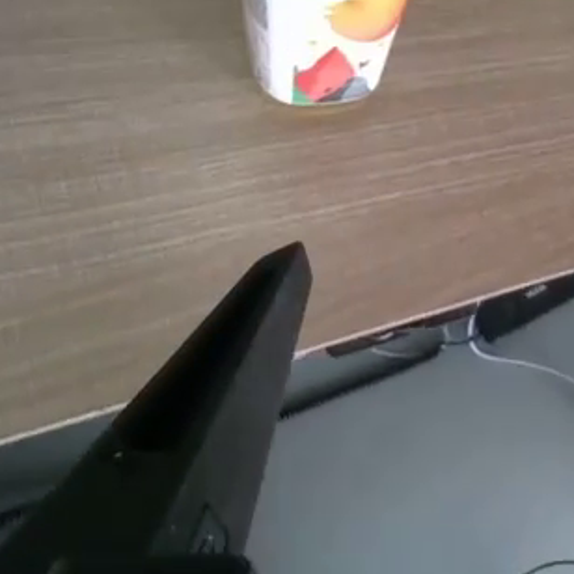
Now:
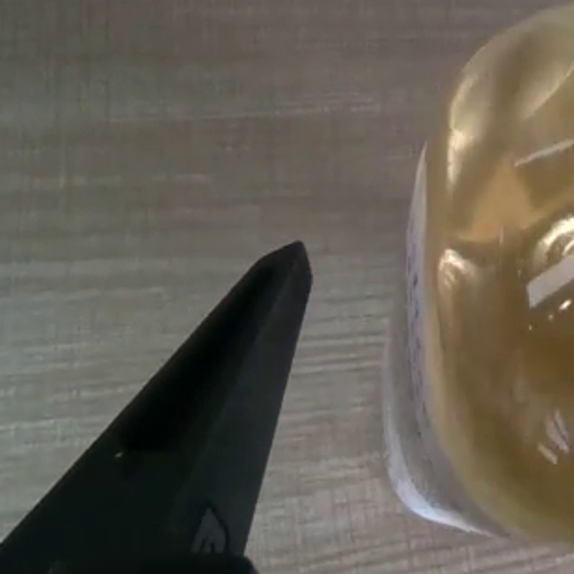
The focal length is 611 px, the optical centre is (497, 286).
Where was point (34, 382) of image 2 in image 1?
[21, 34]
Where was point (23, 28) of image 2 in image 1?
out of view
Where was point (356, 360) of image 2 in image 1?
[229, 24]
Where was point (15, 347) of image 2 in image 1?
[2, 12]
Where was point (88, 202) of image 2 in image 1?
out of view
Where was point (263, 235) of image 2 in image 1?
out of view
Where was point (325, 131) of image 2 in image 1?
out of view
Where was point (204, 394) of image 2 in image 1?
on the gripper
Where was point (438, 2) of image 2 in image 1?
out of view
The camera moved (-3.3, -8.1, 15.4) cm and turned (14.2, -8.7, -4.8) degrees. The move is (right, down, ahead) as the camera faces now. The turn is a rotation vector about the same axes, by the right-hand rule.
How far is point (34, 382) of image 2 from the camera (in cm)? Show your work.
Match in image 1: (21, 34)
Lens distortion: too large to triangulate
Estimated depth: about 16.6 cm
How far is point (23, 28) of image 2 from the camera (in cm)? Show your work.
Match in image 1: out of view, so can't triangulate
Estimated depth: about 20.2 cm
